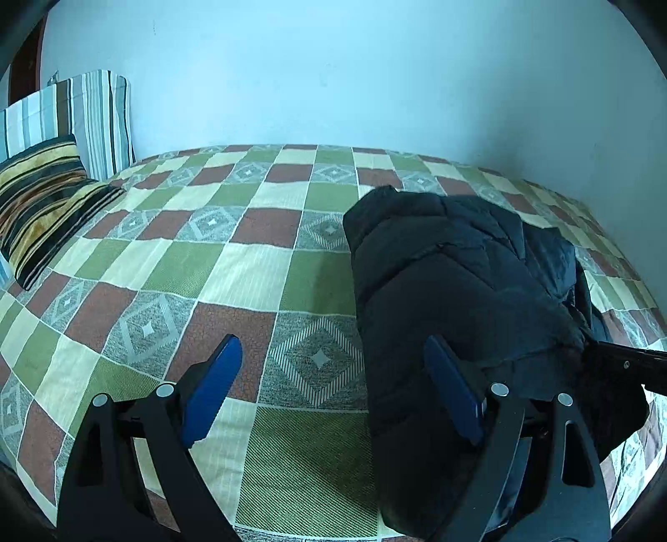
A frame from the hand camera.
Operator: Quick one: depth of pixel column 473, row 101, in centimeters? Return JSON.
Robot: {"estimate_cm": 56.2}
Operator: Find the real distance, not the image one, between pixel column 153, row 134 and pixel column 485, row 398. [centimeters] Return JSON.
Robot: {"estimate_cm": 103.1}
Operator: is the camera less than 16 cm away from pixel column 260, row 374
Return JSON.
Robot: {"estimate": false}
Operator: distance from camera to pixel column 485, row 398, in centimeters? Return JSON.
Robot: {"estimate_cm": 6.7}
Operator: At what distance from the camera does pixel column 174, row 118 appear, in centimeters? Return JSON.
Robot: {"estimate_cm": 61.7}
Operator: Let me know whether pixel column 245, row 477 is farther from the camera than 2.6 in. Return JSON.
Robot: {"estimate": true}
